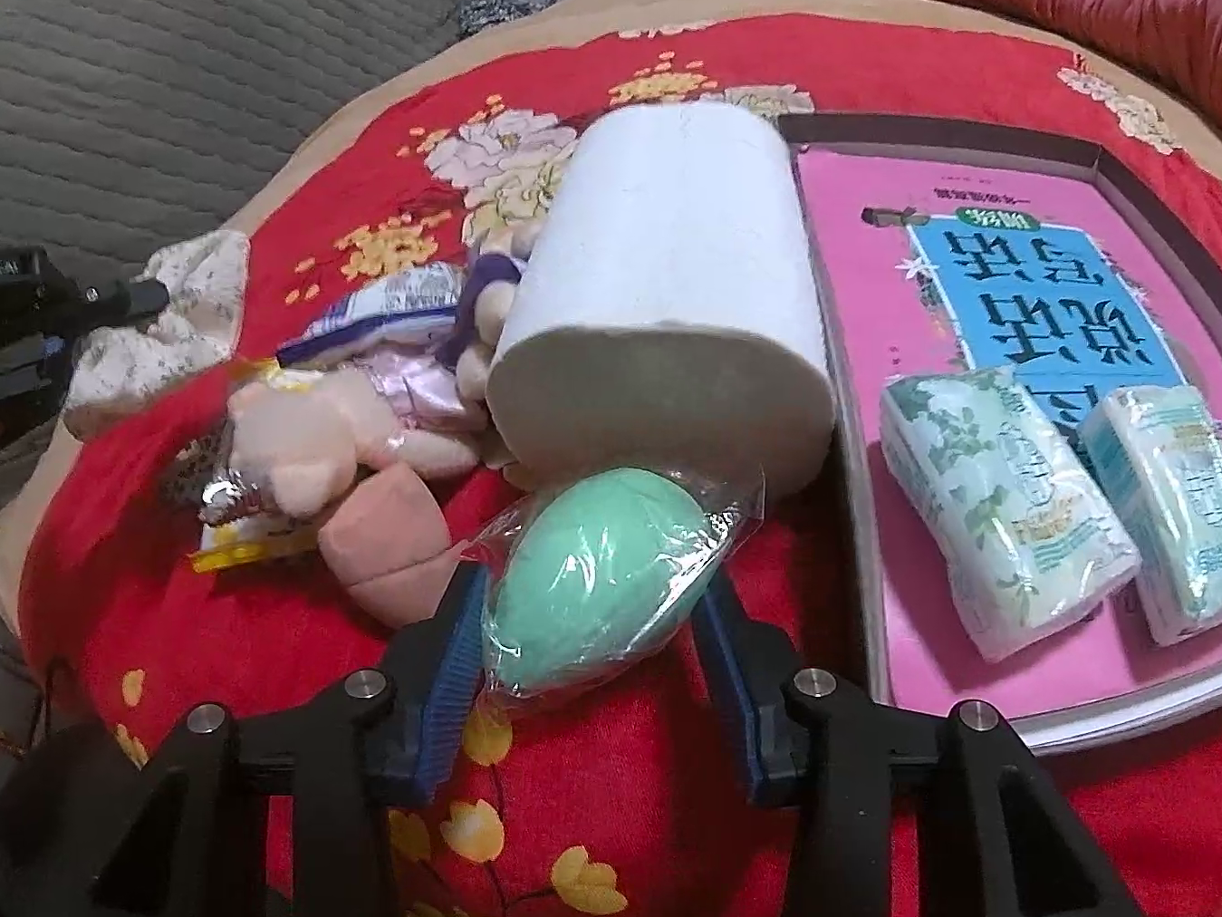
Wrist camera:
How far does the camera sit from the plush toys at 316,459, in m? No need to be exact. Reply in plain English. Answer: From the viewpoint of this photo, the plush toys at 316,459 is 0.15 m away.
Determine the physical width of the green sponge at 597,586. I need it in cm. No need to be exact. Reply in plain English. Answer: The width across the green sponge at 597,586 works out to 4 cm.
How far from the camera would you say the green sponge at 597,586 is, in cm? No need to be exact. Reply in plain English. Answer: In camera coordinates, the green sponge at 597,586 has a depth of 11 cm.
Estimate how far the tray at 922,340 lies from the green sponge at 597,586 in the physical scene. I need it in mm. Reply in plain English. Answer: The estimated distance from the tray at 922,340 to the green sponge at 597,586 is 152 mm.
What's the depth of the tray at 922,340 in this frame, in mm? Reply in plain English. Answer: In camera coordinates, the tray at 922,340 has a depth of 178 mm.
